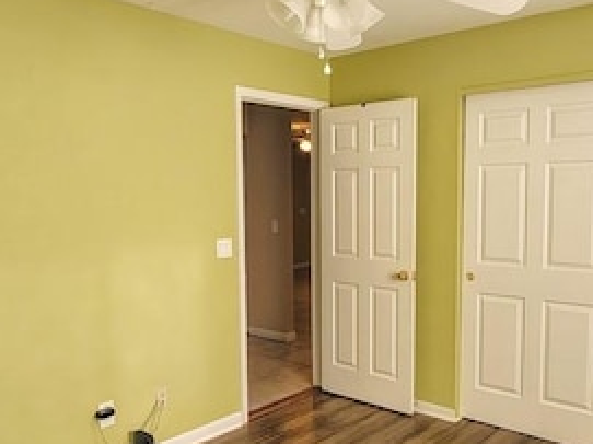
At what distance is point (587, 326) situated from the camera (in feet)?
10.2

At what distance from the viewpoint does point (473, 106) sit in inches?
138

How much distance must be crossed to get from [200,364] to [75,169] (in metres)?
1.33

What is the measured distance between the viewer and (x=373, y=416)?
12.2ft

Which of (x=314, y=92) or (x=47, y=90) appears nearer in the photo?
(x=47, y=90)

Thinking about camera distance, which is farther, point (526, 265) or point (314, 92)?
point (314, 92)

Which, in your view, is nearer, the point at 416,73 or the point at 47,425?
the point at 47,425

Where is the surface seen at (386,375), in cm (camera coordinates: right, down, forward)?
(61, 103, 385)

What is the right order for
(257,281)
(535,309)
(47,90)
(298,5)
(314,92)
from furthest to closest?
(257,281) > (314,92) > (535,309) > (47,90) > (298,5)

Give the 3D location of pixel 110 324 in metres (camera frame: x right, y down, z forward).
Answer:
(-0.94, 0.53, 2.98)

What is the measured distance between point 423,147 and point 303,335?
9.29 feet

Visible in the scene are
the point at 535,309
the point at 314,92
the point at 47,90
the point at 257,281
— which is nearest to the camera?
the point at 47,90

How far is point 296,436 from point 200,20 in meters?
2.47

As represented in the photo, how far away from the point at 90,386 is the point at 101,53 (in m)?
1.65

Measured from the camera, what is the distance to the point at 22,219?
2.65 m

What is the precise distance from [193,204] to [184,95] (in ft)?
2.02

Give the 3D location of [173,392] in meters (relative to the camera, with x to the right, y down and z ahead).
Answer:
(-0.68, 0.96, 3.27)

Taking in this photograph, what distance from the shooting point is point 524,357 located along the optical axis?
3372 millimetres

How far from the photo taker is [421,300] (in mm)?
3765

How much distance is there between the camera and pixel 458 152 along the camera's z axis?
3545 mm

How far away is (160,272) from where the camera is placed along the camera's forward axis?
321 cm

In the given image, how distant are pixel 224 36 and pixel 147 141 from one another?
84 centimetres

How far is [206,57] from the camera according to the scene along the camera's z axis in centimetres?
340
